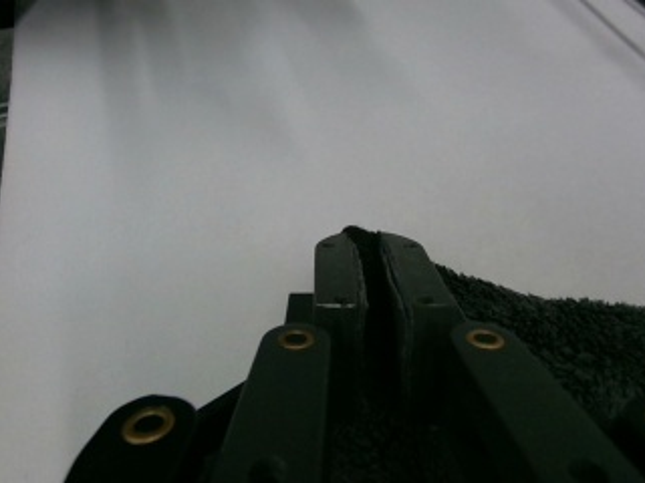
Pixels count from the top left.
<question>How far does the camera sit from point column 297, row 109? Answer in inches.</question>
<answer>7 in.</answer>
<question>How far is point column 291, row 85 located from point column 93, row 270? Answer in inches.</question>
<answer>4 in.</answer>
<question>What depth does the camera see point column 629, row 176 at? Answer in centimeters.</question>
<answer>17 cm.</answer>
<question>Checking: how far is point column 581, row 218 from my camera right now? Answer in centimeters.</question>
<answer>16 cm.</answer>
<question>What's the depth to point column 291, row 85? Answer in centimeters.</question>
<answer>20 cm.</answer>
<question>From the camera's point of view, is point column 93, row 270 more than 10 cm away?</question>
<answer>Yes.</answer>
